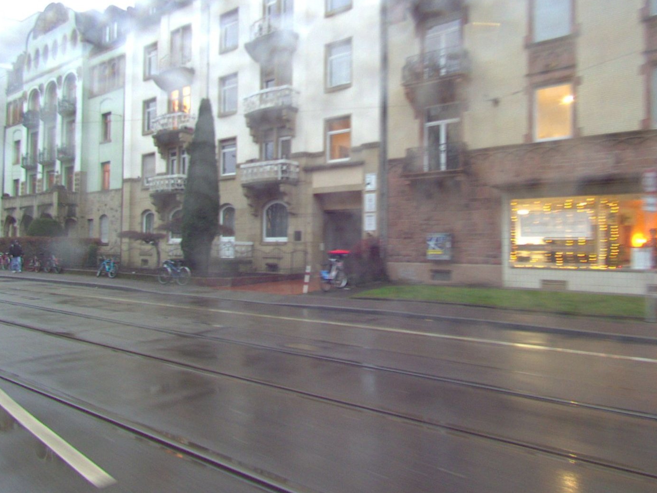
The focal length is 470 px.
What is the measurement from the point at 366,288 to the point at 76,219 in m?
26.2

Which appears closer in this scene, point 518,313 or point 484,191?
point 518,313

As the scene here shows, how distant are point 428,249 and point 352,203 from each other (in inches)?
185

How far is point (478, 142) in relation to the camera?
17901 mm

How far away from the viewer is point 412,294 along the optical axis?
1372 cm

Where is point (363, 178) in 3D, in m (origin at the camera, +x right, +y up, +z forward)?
(1.50, 2.90, 20.45)

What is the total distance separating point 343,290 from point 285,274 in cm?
691

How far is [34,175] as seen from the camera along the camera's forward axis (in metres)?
38.7

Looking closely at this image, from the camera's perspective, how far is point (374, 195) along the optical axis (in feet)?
66.2

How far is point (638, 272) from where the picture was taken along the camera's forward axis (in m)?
15.0

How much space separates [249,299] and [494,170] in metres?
10.0

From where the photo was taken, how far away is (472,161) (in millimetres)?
18016

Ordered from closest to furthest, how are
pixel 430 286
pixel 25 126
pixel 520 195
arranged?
pixel 430 286
pixel 520 195
pixel 25 126

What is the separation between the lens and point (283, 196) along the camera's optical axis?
23.0m

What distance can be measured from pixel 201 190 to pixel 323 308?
8729 millimetres

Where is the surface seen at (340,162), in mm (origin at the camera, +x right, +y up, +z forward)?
(553, 3733, 21548)

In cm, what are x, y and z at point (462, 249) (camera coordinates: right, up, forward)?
(513, -9, 1823)

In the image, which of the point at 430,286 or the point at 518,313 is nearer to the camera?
the point at 518,313

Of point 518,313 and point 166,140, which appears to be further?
point 166,140

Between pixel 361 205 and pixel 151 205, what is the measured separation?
15.4m

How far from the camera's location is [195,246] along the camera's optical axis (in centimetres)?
1891

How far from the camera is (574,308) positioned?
11.2 m

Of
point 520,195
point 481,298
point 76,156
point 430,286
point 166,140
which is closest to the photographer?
point 481,298
